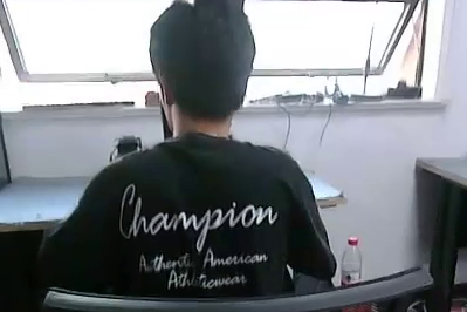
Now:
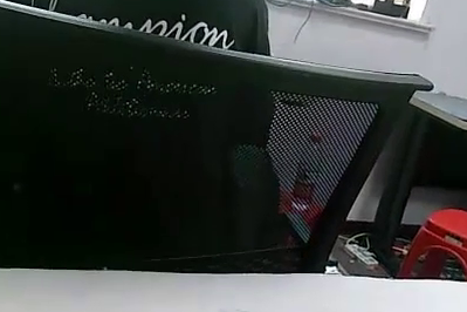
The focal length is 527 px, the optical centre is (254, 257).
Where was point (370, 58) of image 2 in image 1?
[393, 139]
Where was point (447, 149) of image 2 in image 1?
out of view
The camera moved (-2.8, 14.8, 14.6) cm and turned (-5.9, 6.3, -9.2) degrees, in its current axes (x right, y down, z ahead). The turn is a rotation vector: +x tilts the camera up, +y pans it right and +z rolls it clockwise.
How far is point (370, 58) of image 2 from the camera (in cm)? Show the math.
Same point in image 1: (393, 139)
Lens distortion: small
With the camera's turn undone = (393, 139) rotated by (5.9, -6.3, 9.2) degrees = (357, 104)
Shift in y = 104 - 58 = 46 px
Pixels from centre = 104 - 257 = -153 px
Depth = (focal length * move down - pixels from centre * move ahead) / shift = (527 * 14.8 - (-153) * 14.6) / 46 = (7799.6 - (-2233.8)) / 46 = 10033.4 / 46 = 218.1 cm
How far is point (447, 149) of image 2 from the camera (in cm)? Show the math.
Same point in image 1: out of view, so can't triangulate
Depth by eye ~ 219.5 cm
